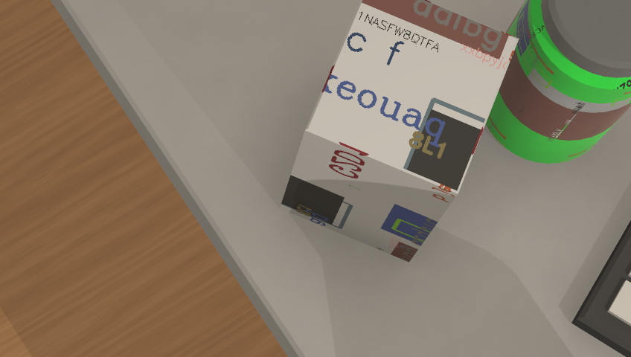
1. What's the camera depth reading for the spot at column 624, row 32? I need it in mm. Just the number.
655
2. What's the camera depth reading for the box near column 397, row 123? I need it in mm. Just the number.
649
3. What's the camera depth reading for the spot at column 469, row 12? I need it in mm. Just the number.
796
4. What's the camera depth reading for the spot at column 200, row 356? I need it in mm. Just the number.
1532
